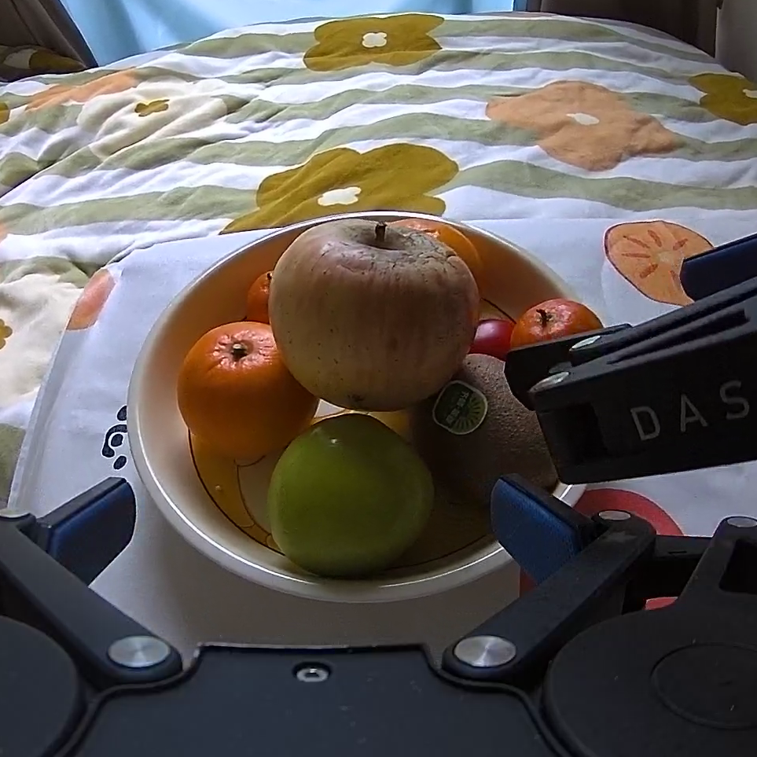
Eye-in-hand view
Determine whether the green apple is narrower than 4 inches. Answer yes or no.

Yes.

camera to the red tomato near column 494, row 332 distance pls

About 9.4 inches.

How far apart, point to point, are the red tomato near column 494, row 332 and the green apple near column 350, row 491?

About 4.1 inches.

